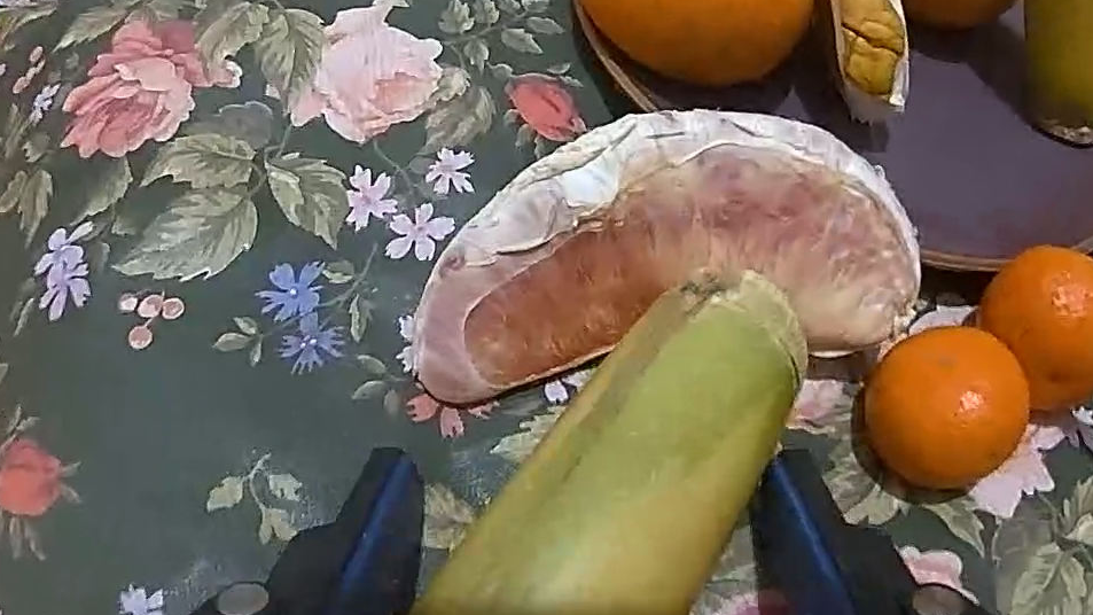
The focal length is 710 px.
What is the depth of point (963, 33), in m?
0.209
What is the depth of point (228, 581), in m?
0.104
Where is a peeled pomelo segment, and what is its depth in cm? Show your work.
Location: (672, 264)
Endpoints: (429, 278), (906, 211)
Span in pixels = sqrt((906 - 429)^2 + (278 - 211)^2) = 482 px
Real span: about 9.3 cm
Depth = focal length * real span / span in pixels = 710 * 9.3 / 482 = 13.7 cm
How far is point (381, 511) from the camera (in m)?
0.096
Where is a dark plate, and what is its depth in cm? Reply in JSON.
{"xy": [993, 189], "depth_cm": 17.4}
